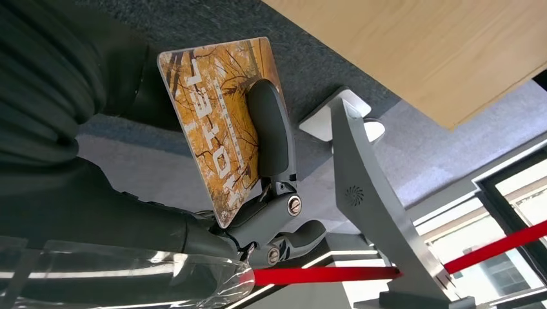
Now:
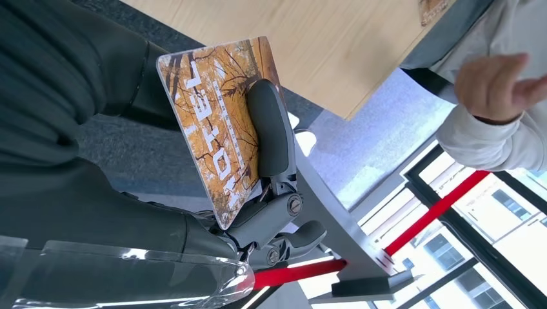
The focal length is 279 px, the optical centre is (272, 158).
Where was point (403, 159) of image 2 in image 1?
[480, 165]
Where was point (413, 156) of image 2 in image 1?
[493, 164]
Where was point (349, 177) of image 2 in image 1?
[412, 175]
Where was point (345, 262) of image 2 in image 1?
[398, 271]
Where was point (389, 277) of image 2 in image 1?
[450, 303]
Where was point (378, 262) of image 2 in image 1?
[437, 281]
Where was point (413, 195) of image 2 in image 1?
[481, 205]
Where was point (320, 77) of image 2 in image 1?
[434, 82]
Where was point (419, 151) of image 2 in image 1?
[502, 159]
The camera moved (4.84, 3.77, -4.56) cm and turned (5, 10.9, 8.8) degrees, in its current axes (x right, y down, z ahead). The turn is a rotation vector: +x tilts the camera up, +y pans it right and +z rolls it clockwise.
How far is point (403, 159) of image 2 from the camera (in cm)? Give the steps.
Match in image 1: (480, 165)
Lens distortion: small
With the camera's turn undone = (480, 165) rotated by (-5, -10.9, -8.8) degrees = (408, 163)
Parallax in x = 408 − 403 = 5 px, too small to triangulate
Estimated depth ≈ 336.7 cm
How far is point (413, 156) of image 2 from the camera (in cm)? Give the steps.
Match in image 1: (493, 164)
Lens distortion: small
With the camera's turn undone = (493, 164) rotated by (-5, -10.9, -8.8) degrees = (418, 160)
Parallax in x = 418 − 413 = 5 px, too small to triangulate
Estimated depth ≈ 338.6 cm
